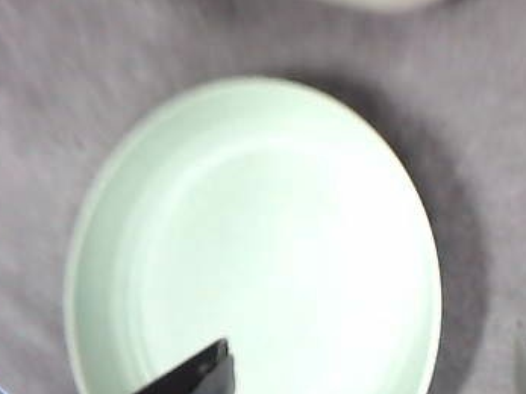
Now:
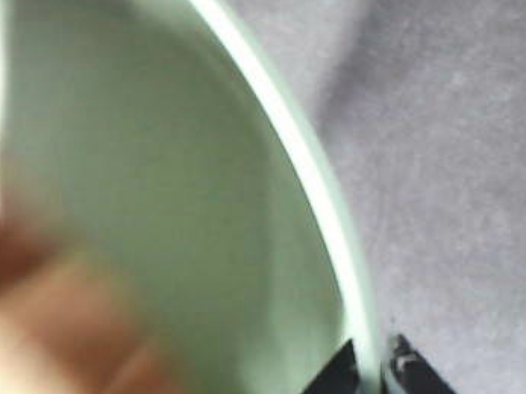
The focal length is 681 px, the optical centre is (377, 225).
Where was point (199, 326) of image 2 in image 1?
out of view
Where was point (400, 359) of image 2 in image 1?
on the gripper
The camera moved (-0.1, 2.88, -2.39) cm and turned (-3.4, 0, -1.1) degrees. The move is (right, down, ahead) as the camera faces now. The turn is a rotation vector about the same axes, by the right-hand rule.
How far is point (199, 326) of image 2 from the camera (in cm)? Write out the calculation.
Same point in image 1: out of view, so can't triangulate
Depth ≈ 17.2 cm
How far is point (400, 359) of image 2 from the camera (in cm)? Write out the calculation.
Same point in image 1: it moves with the camera, so can't triangulate
Depth ≈ 11.8 cm
